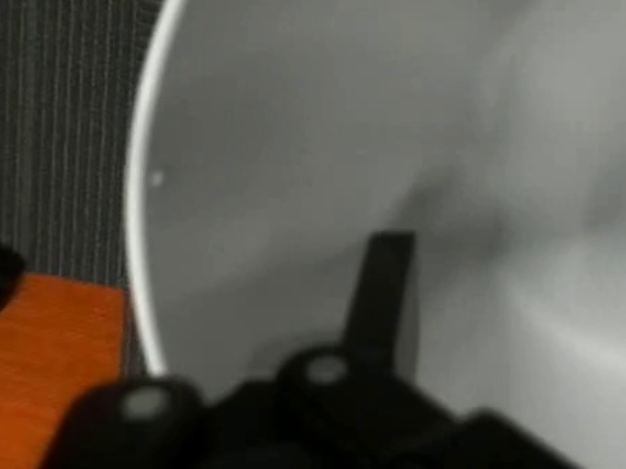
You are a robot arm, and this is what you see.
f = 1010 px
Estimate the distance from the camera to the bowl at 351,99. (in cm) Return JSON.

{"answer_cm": 16.5}

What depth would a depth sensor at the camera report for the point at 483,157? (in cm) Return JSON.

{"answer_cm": 18.9}

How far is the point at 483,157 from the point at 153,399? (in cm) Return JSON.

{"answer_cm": 9.5}

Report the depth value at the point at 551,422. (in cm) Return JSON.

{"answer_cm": 19.5}

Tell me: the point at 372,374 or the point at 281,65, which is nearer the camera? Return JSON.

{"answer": "point at 372,374"}

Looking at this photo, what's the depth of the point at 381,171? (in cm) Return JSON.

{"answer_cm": 17.7}

